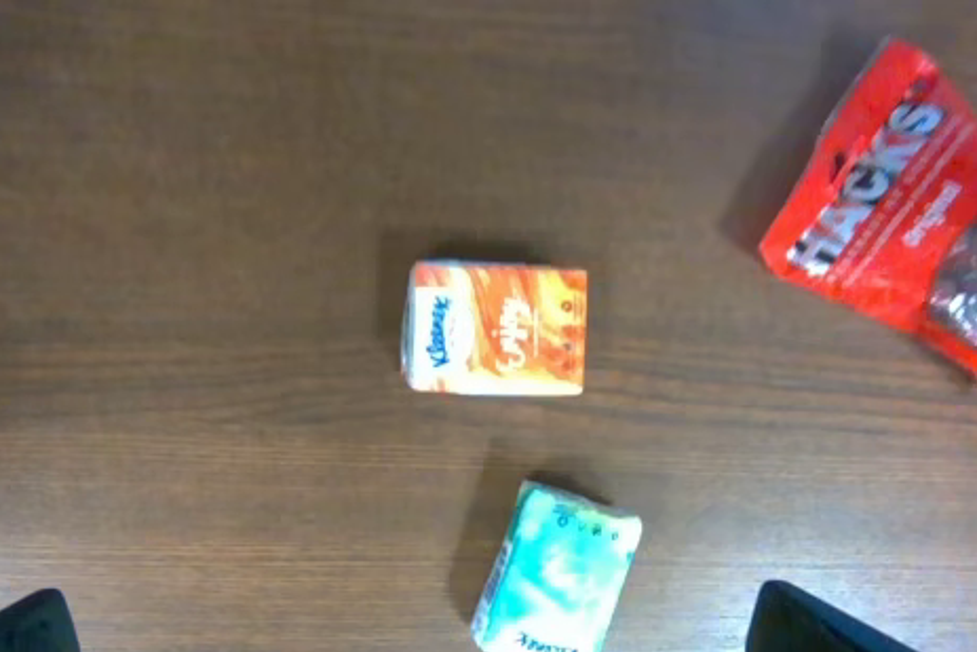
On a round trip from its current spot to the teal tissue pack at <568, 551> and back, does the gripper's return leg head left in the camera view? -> yes
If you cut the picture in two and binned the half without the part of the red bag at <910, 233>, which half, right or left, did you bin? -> left
